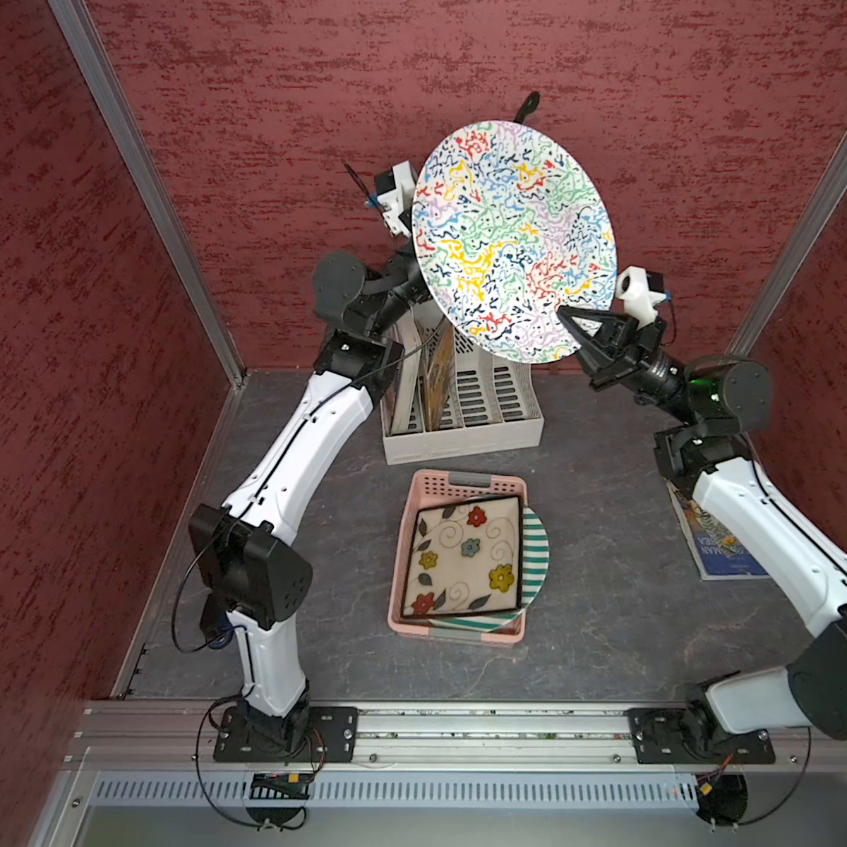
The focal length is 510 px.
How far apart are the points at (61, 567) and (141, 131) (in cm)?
69.9
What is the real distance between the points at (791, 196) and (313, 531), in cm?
107.8
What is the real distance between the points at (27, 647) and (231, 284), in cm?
71.9
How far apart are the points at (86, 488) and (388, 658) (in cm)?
53.2
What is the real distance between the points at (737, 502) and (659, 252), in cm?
66.2
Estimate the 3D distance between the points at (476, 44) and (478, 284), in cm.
47.0
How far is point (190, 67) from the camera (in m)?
0.77
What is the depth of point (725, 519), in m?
0.54
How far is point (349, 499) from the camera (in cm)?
101.3
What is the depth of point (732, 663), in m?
0.83
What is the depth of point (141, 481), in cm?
90.3
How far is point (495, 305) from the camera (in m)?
0.52
